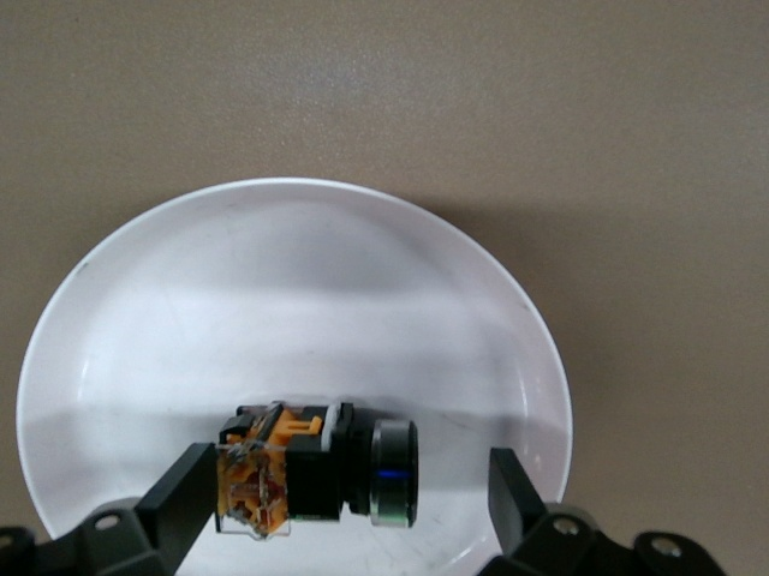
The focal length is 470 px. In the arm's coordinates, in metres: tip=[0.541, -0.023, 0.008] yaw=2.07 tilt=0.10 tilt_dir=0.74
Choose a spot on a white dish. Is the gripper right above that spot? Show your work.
White dish: at (290, 301)
Spot straight below the gripper: (356, 458)
Error right in the image ≈ -0.023 m
Error up in the image ≈ 0.055 m
Image right, in the arm's axes = (cos(yaw), sin(yaw)) = (cos(2.07), sin(2.07)) = (-0.479, 0.878)
Image up, in the arm's axes = (-sin(yaw), cos(yaw)) = (-0.878, -0.479)
Move = error right × image right + error up × image up = -0.023 × (-0.479, 0.878) + 0.055 × (-0.878, -0.479) = (-0.037, -0.047) m
Goal = tip + move = (0.541, -0.023) + (-0.037, -0.047) = (0.504, -0.070) m
Length of the move = √((-0.037)² + (-0.047)²) = 0.060 m
Lined up (within 0.02 m)? 0.060 ≥ 0.02, so no
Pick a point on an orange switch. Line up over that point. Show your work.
Orange switch: at (315, 466)
Spot straight below the gripper: (356, 458)
Error right in the image ≈ -0.013 m
Error up in the image ≈ 0.008 m
Image right, in the arm's axes = (cos(yaw), sin(yaw)) = (cos(2.07), sin(2.07)) = (-0.479, 0.878)
Image up, in the arm's axes = (-sin(yaw), cos(yaw)) = (-0.878, -0.479)
Move = error right × image right + error up × image up = -0.013 × (-0.479, 0.878) + 0.008 × (-0.878, -0.479) = (-0.001, -0.015) m
Goal = tip + move = (0.541, -0.023) + (-0.001, -0.015) = (0.540, -0.038) m
Length of the move = √((-0.001)² + (-0.015)²) = 0.015 m
Lined up before the move (within 0.02 m)? 0.015 < 0.02, so yes
